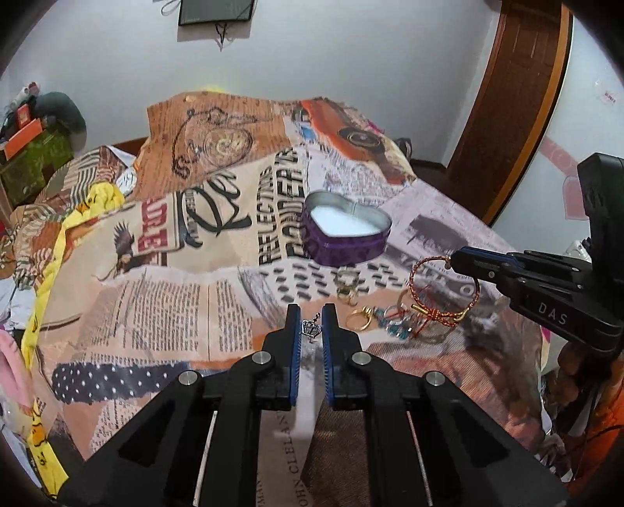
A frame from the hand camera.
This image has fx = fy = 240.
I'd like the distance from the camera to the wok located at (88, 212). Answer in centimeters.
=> not in frame
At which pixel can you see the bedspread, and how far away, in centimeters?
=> (176, 281), 19.4 centimetres
